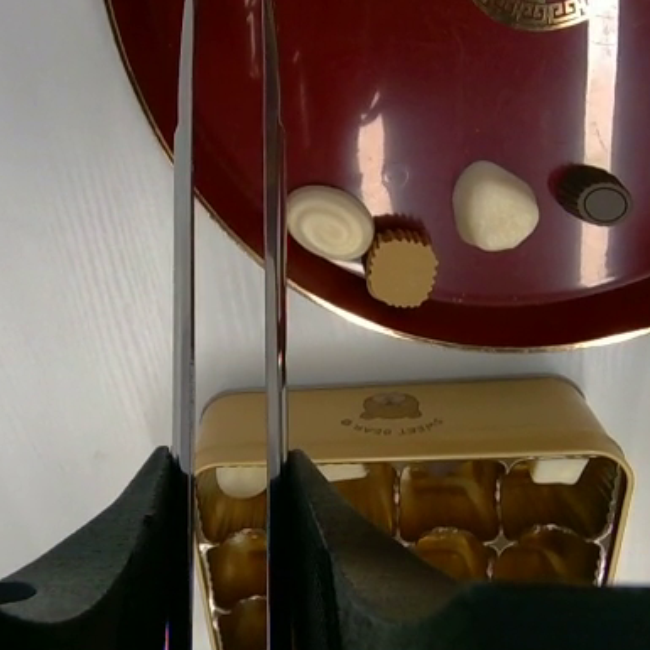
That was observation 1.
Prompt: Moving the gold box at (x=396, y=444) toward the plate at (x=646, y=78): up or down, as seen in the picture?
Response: Up

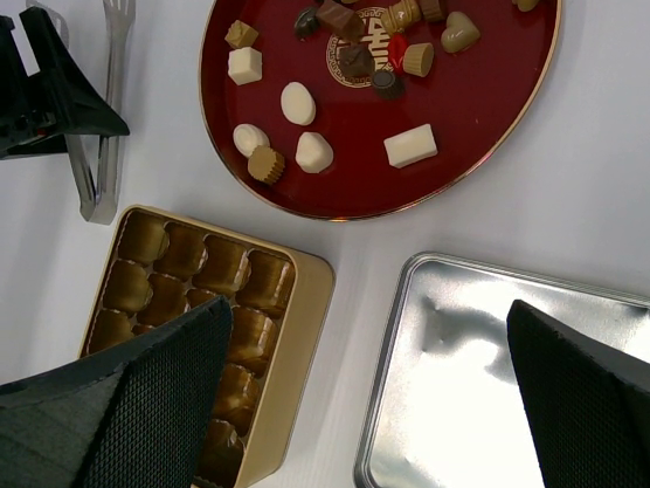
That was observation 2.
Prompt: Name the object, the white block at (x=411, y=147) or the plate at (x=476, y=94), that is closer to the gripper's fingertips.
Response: The white block

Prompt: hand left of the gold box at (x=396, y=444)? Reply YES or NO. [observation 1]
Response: YES

